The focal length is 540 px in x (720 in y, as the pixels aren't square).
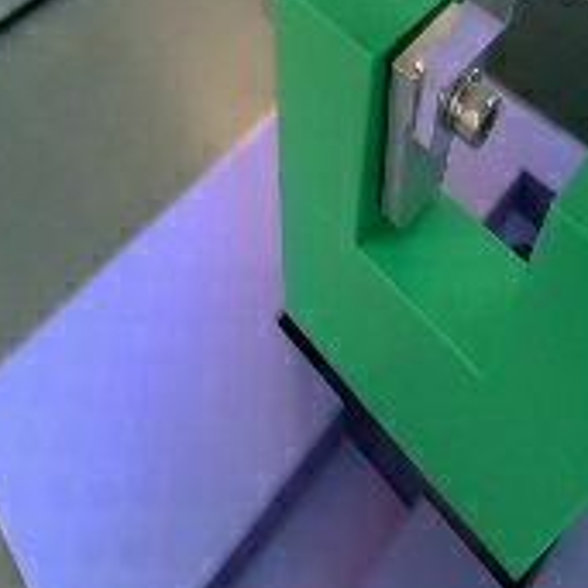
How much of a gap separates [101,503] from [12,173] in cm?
20.0

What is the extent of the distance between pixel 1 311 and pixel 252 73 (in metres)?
0.171

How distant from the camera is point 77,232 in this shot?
0.963 ft

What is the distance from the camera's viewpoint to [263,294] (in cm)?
20.3

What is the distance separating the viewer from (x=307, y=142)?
13.8 centimetres

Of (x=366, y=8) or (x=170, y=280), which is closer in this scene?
(x=366, y=8)

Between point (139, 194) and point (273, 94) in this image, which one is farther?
point (273, 94)

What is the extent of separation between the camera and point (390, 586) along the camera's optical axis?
0.158 metres

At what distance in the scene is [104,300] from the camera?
0.683ft

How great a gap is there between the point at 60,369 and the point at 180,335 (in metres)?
0.043

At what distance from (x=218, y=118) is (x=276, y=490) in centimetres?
19.6

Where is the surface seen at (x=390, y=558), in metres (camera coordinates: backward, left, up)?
(-0.161, -0.029, -0.059)

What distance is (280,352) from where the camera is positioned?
7.58 inches

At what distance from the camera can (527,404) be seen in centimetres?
12.0

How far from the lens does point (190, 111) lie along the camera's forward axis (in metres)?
0.324

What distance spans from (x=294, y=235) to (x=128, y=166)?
0.580 ft

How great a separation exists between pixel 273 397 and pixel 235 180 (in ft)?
0.253

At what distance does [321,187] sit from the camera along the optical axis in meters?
0.143

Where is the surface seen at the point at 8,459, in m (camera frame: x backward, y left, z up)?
(-0.185, 0.094, -0.041)

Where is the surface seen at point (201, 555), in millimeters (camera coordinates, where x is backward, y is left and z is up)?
(-167, 28, -59)

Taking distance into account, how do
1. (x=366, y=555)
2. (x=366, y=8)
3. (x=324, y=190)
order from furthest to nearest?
1. (x=366, y=555)
2. (x=324, y=190)
3. (x=366, y=8)

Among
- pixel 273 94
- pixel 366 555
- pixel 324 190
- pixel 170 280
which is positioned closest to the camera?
pixel 324 190

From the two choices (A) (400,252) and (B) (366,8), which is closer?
(B) (366,8)
